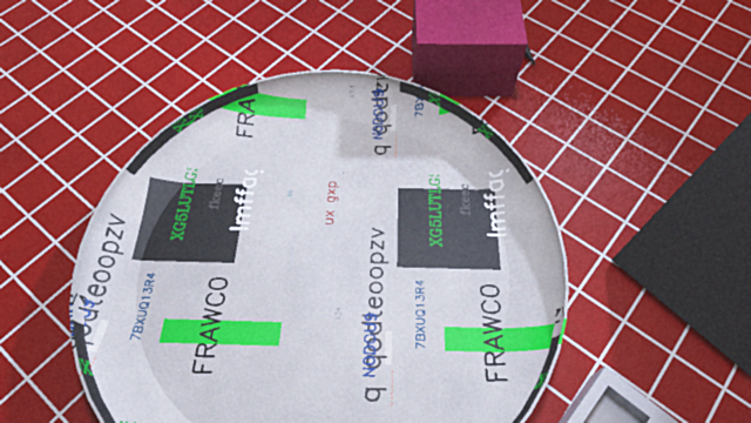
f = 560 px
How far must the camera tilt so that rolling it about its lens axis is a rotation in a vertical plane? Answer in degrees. approx. 60 degrees
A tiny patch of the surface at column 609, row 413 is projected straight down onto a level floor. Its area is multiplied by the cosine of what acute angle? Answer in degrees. approx. 0 degrees
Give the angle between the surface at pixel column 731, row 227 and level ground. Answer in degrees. approx. 48 degrees
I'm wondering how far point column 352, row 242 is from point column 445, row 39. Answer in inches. approx. 4.8 inches
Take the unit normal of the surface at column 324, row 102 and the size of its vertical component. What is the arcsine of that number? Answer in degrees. approx. 69 degrees
